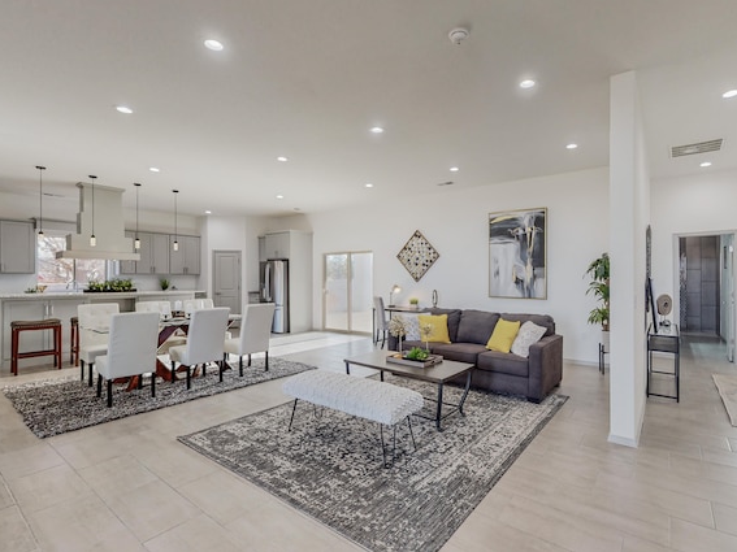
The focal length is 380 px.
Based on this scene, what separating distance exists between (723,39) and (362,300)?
24.1ft

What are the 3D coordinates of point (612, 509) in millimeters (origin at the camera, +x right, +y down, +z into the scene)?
(1428, 1364, 2129)

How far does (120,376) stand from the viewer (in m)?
4.00

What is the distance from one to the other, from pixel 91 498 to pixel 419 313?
14.5ft

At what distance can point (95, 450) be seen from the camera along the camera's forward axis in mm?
3089

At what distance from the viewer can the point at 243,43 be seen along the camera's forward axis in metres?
2.62

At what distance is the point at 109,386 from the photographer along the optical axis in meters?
3.99

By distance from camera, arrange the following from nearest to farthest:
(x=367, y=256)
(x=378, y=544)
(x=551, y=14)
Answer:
(x=378, y=544)
(x=551, y=14)
(x=367, y=256)

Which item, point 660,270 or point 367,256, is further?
point 367,256

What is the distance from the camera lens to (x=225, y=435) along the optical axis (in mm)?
3306

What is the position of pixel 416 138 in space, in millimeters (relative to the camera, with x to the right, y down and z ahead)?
(572, -1606, 4379)

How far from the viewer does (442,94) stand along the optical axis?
10.8ft

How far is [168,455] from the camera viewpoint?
2974 mm

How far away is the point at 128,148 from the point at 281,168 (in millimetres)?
1874

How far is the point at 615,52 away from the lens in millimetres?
2623

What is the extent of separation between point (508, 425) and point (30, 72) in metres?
4.86

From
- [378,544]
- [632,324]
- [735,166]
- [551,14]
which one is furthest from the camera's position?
[735,166]

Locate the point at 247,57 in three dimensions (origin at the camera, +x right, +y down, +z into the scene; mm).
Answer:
(-869, -1585, 2792)

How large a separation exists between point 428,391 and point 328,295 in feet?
18.1

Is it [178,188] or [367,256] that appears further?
[367,256]

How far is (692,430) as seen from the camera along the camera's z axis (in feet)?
10.4

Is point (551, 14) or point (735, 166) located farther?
point (735, 166)

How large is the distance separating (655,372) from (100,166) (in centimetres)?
832
